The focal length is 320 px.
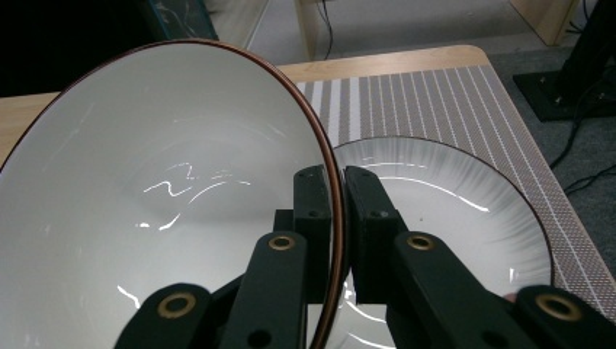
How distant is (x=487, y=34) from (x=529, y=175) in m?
1.738

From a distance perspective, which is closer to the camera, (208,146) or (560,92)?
(208,146)

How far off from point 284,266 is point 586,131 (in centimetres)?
144.2

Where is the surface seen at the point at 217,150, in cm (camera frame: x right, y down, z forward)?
(-4.8, -1.3, 16.8)

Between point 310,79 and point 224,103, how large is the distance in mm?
280

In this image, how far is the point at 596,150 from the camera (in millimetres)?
1044

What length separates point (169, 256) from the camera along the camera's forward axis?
0.169 metres

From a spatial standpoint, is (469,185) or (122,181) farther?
(469,185)

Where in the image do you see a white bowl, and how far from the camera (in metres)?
(160, 197), 0.173 metres

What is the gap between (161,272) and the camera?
0.166 metres

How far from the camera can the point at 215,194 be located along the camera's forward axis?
0.171 metres

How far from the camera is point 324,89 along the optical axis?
0.394 metres

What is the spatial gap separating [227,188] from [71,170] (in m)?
0.079

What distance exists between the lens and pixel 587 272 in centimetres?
20.3

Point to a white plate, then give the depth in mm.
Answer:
[452,218], 237 mm

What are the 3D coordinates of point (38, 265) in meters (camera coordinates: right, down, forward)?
(-0.123, 0.042, 0.143)

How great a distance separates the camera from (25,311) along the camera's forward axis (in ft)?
0.412

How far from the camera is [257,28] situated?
7.443ft

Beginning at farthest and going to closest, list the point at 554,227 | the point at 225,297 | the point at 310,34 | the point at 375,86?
the point at 310,34 > the point at 375,86 > the point at 554,227 > the point at 225,297
